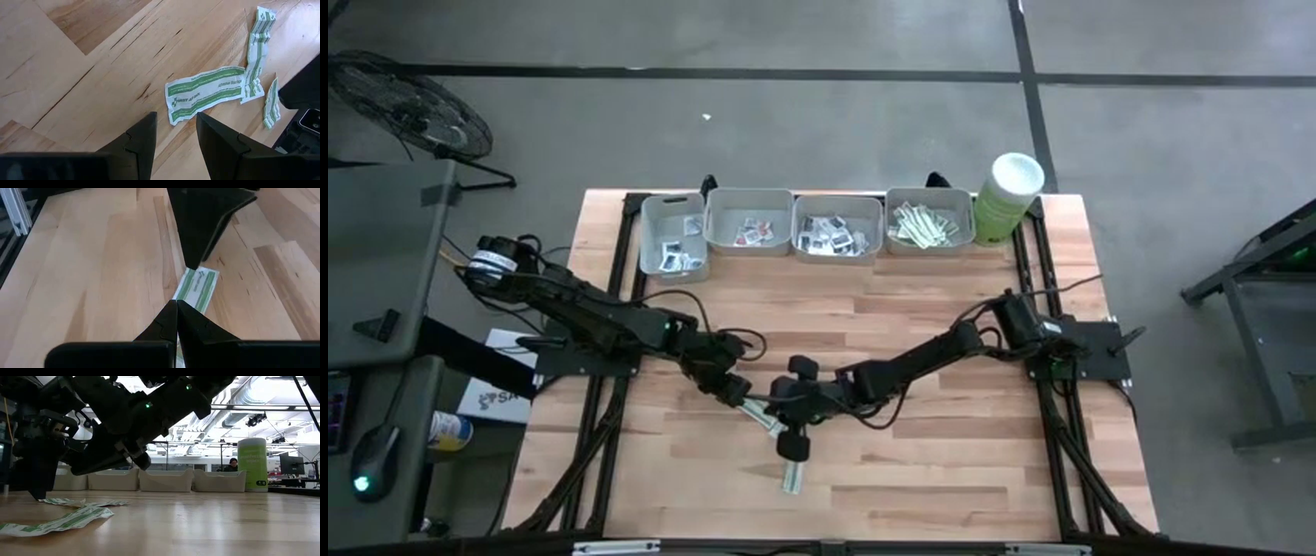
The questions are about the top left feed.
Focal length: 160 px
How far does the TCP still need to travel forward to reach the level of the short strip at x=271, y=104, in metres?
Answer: about 0.081 metres
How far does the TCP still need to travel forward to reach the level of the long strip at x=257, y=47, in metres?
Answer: about 0.045 metres
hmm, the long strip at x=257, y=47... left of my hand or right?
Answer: right
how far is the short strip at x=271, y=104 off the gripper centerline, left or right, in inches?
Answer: right: 4.9 inches
